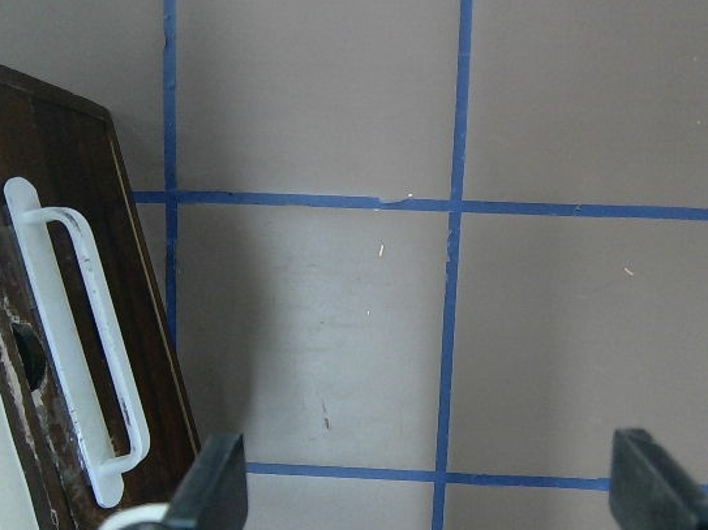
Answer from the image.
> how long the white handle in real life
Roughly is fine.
16 centimetres.
